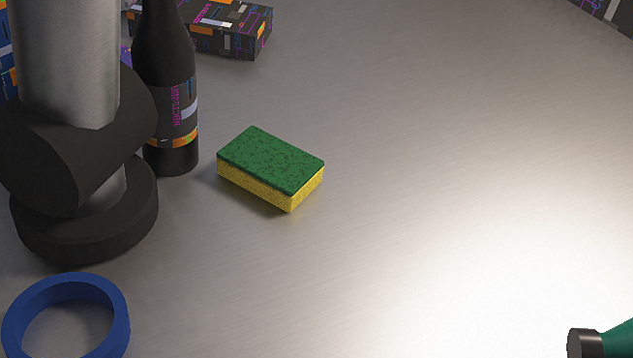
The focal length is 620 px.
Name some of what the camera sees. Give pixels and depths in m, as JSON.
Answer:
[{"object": "sponge", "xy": [270, 167], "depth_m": 0.634}, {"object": "box", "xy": [219, 23], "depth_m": 0.816}, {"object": "bottle", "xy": [165, 67], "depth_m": 0.559}]

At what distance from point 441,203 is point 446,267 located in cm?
8.6

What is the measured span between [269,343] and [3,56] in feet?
1.099

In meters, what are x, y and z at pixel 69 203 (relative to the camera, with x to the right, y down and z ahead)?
(-0.202, 0.020, 0.501)

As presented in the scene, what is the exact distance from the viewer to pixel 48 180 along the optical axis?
0.492m

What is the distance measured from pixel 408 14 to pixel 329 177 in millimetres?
403

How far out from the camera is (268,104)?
76.2 centimetres

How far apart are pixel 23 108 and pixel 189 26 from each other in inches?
14.82

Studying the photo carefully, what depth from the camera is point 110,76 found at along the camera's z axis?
1.552 ft

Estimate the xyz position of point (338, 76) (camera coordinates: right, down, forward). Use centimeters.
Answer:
(2.8, -13.4, 82.0)

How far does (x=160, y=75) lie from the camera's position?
565mm

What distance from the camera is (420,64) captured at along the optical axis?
861mm

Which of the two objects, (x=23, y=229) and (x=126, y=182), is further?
(x=126, y=182)

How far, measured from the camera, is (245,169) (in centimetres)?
62.9

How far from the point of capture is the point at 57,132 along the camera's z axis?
1.536 feet

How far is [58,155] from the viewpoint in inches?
18.28
